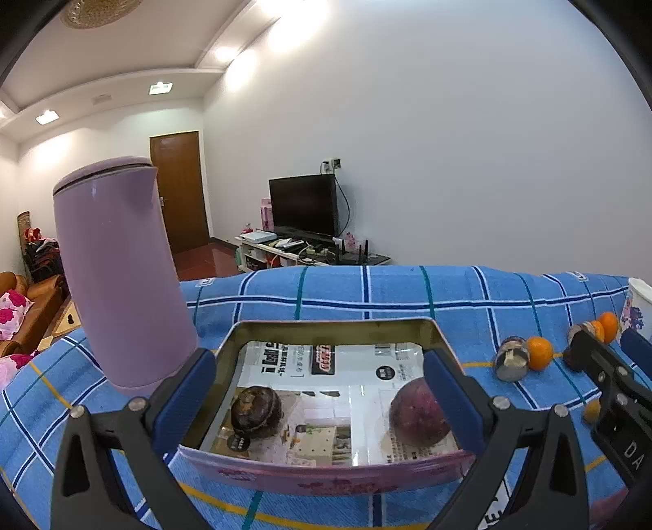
Ranking the surface at x=202, y=90 and the surface at x=289, y=402 by depth, the farther comes out as the surface at x=202, y=90.
The real-world distance between the rectangular metal tin @ x=439, y=338 and the surface at x=316, y=234 is approximately one thousand seven hundred twelve millimetres.
Checking the surface at x=153, y=269 against the surface at x=473, y=197, the farther from the camera turns out to be the surface at x=473, y=197.
The depth of the rectangular metal tin @ x=439, y=338 is two hundred eight millimetres.
Comparing the surface at x=179, y=304 and the surface at x=205, y=248, the smaller distance from the camera belongs to the surface at x=179, y=304.
